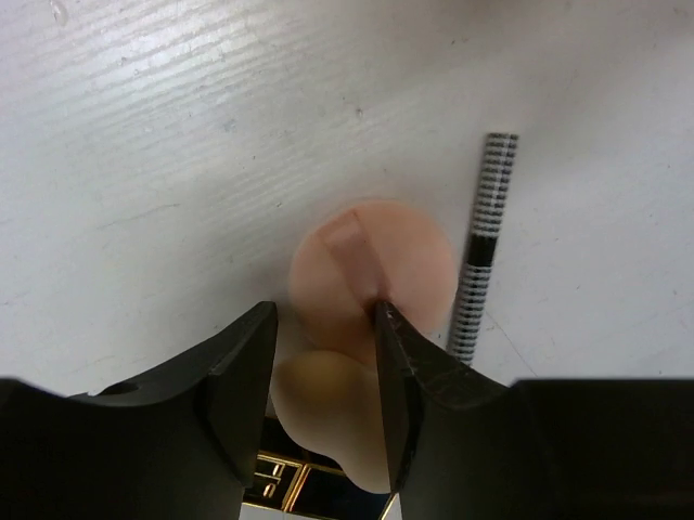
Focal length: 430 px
To place the black-and-white patterned pencil near (483, 244) at the peach sponge near (325, 406), the robot would have to move it horizontally to the left in the image.
The answer for where the black-and-white patterned pencil near (483, 244) is vertically in the image relative to the peach sponge near (325, 406) is up.
